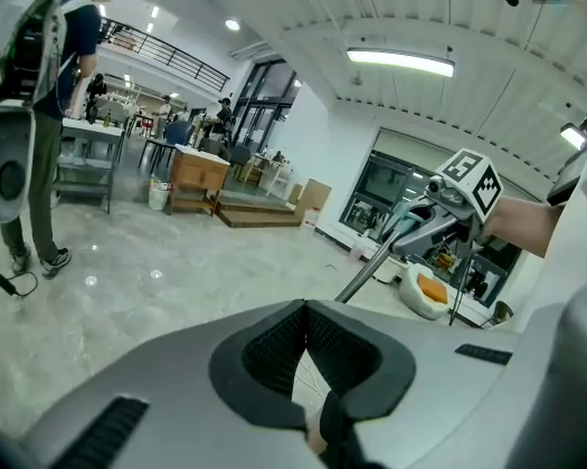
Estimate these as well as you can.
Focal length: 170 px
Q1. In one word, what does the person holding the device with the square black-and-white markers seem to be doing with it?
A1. Gripping

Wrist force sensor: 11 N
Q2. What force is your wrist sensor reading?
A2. 11 N

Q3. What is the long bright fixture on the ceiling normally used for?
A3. Lighting the room

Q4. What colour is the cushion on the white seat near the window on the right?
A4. The cushion is orange.

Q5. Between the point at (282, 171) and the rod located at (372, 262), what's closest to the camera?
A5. rod located at (372, 262)

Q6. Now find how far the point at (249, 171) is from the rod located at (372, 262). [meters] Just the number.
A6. 4.12

